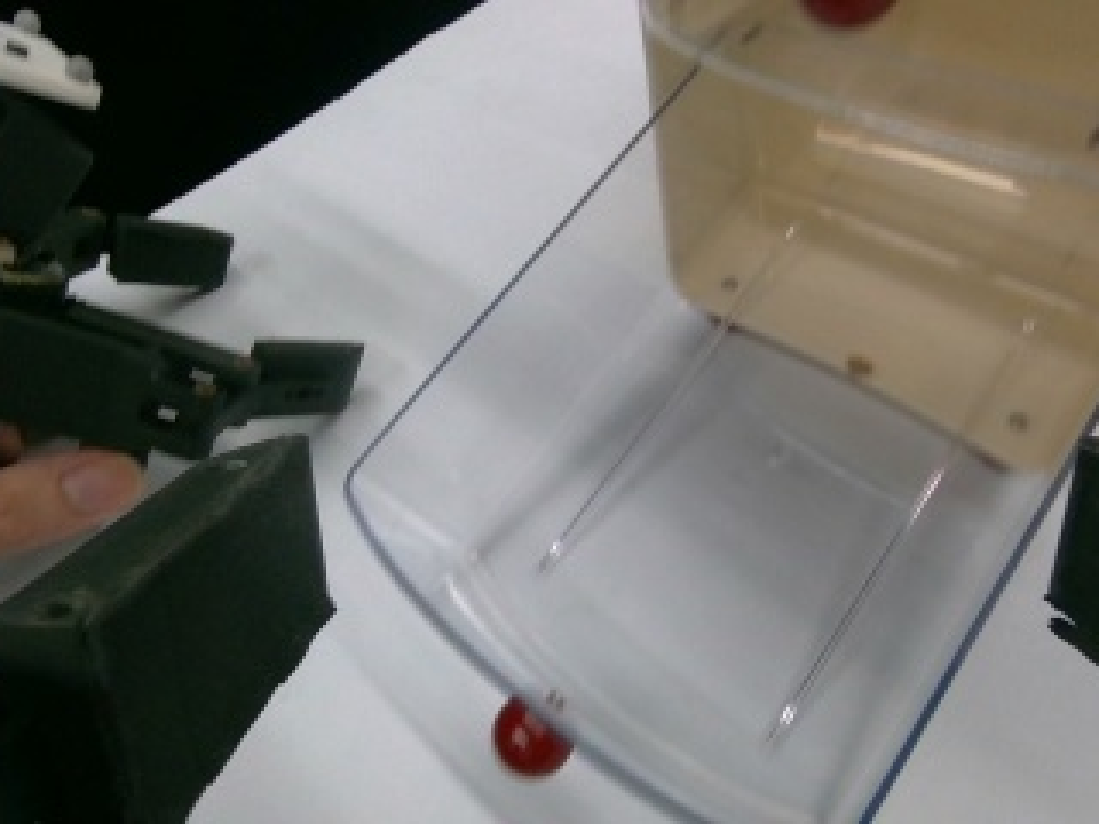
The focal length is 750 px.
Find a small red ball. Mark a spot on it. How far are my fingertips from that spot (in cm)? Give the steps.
Where the fingertips would meet: pixel (682, 455), depth: about 11.2 cm
Small red ball: pixel (530, 746), depth: about 15.0 cm
Ahead = object depth - fingertip depth = 15.0 - 11.2 = 3.8 cm
Right of the fingertips: about -2.8 cm
Down from the fingertips: about 6.1 cm
Straight-line distance = sqrt(ahead^2 + right^2 + down^2) = sqrt(3.8^2 + (-2.8)^2 + 6.1^2) = 7.7 cm
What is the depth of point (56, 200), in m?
0.188
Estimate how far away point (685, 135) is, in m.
0.217
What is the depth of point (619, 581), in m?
0.206
